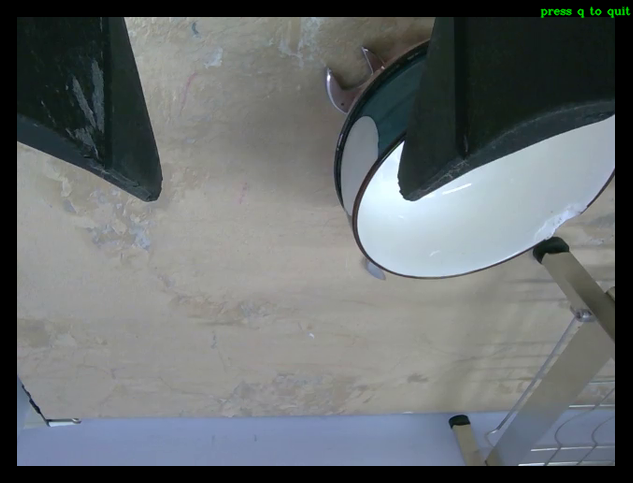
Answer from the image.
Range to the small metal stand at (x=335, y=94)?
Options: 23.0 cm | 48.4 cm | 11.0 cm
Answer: 23.0 cm
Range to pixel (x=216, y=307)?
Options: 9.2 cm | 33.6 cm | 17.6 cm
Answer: 33.6 cm
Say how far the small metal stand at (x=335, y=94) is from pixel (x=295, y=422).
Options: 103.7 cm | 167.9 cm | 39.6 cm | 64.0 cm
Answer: 39.6 cm
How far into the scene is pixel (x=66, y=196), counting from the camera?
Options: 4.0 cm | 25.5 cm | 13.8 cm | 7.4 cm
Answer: 25.5 cm
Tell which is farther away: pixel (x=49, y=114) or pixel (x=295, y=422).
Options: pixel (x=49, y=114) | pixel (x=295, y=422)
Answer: pixel (x=295, y=422)
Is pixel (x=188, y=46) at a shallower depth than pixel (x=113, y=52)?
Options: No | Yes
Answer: No
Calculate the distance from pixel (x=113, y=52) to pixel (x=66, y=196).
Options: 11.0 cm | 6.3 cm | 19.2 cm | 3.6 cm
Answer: 19.2 cm
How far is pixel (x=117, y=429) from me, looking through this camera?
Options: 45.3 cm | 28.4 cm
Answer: 45.3 cm
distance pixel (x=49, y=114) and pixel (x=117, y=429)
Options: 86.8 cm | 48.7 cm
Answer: 48.7 cm
